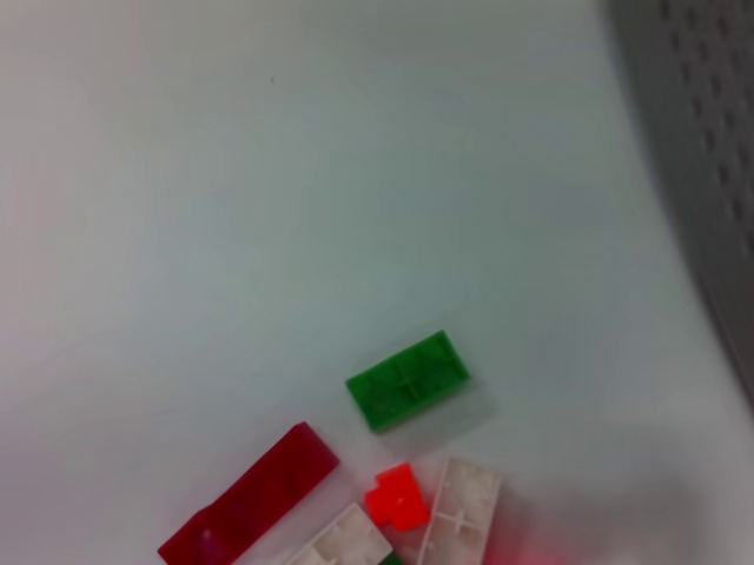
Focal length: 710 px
> If a cover slid in from the right edge of the image, would the red block at [220, 530] be hidden after or before the green block at [420, 376]?
(A) before
(B) after
(B) after
> A mislabeled point sits on the red block at [220, 530] although it was supposed to mark the green block at [420, 376]. Is the mistake an offset to the right or left?
(A) left
(B) right
(A) left
> If the image is revealed gradually from the bottom up, which of the red block at [220, 530] or the green block at [420, 376] appears last?
(A) the green block
(B) the red block
(A) the green block
